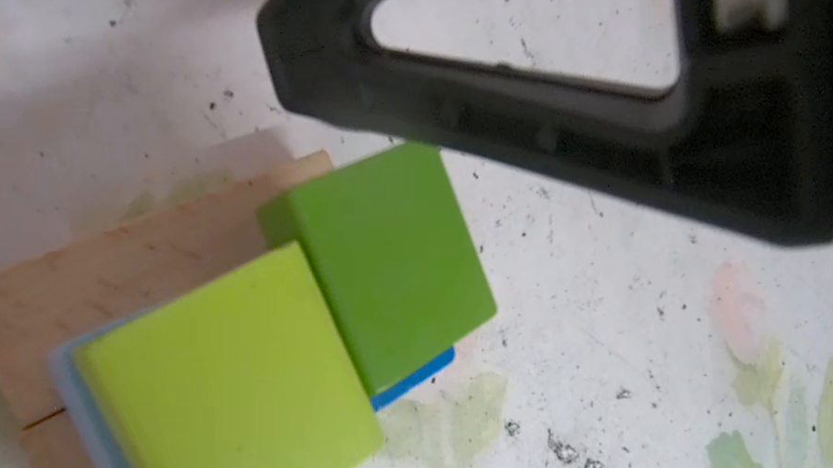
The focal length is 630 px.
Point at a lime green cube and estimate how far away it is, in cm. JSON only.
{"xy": [227, 392], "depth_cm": 8.0}
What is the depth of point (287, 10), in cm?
9.5
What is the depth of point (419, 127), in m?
0.092
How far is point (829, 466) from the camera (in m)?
0.288
